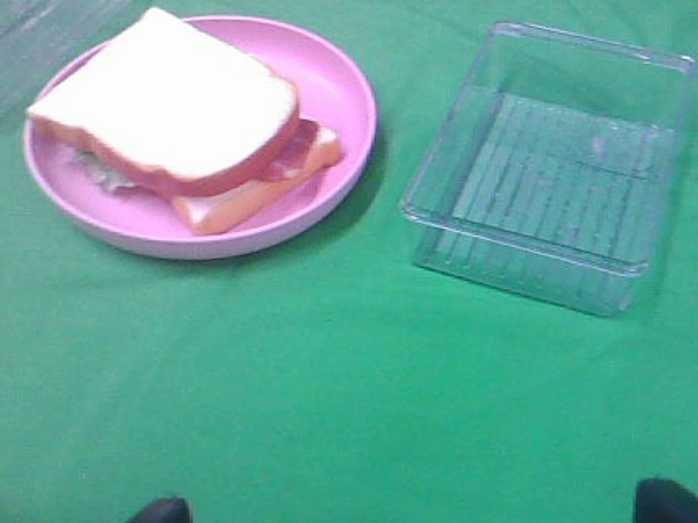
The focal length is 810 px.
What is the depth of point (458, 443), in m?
0.396
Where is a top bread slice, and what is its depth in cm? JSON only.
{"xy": [170, 105], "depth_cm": 48.0}
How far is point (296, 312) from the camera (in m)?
0.442
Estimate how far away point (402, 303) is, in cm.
44.8
